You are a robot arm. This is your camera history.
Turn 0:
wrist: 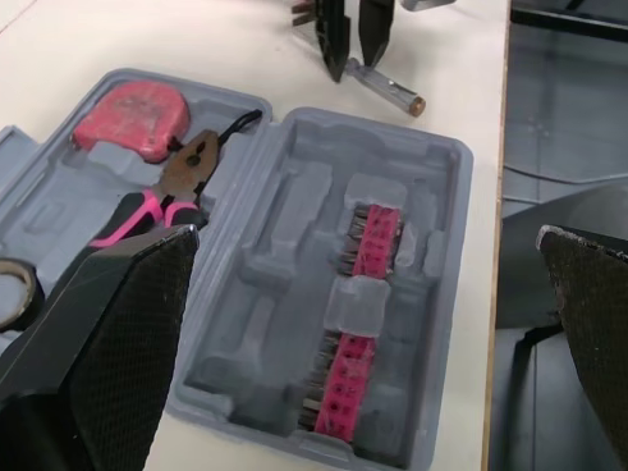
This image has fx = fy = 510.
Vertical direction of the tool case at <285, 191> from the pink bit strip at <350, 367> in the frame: up
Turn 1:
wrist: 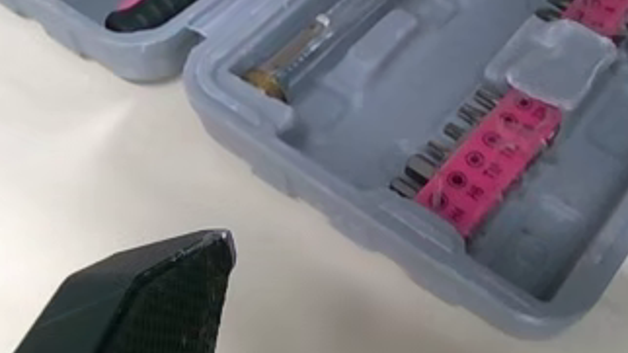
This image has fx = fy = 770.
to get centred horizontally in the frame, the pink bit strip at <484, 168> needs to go left.
